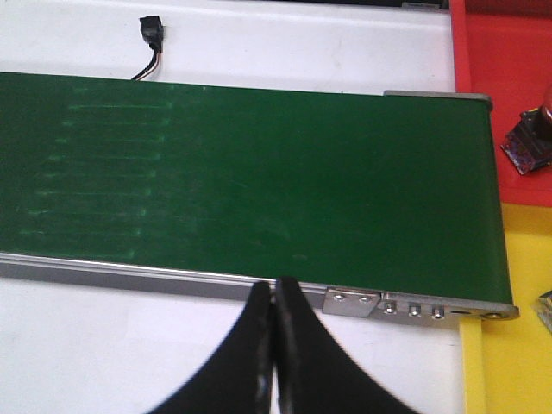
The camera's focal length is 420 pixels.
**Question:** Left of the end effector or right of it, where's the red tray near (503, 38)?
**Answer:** Right

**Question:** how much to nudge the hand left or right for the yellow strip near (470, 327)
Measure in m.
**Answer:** 0.127 m to the right

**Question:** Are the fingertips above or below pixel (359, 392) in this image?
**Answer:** Above

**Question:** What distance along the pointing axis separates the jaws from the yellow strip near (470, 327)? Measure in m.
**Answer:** 0.140 m

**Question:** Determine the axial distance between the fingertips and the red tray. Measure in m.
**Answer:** 0.360 m

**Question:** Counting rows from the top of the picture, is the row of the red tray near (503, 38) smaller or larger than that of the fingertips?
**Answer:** Smaller

